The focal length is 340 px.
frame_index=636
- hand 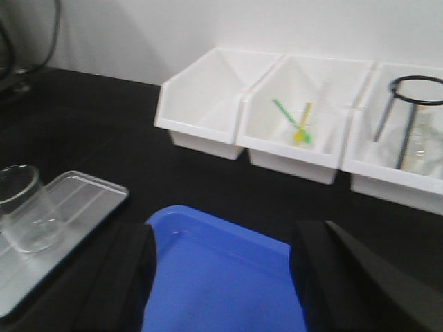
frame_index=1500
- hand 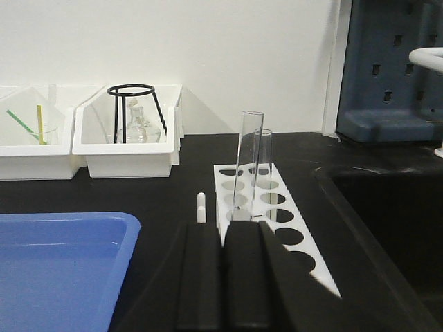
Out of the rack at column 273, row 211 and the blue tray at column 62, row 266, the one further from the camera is the blue tray.
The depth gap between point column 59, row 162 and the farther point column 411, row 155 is 0.11 metres.
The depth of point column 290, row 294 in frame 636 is 0.39 metres.
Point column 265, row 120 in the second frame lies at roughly 0.78 metres from the camera.
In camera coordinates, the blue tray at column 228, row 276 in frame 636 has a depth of 0.42 metres.
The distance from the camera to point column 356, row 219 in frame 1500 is 0.47 metres.
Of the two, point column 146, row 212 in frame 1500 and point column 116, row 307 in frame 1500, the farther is point column 146, row 212 in frame 1500.
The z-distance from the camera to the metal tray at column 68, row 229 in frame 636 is 0.51 metres.
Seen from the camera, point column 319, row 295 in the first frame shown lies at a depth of 0.08 metres.
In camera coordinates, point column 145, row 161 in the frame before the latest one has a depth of 0.64 metres.
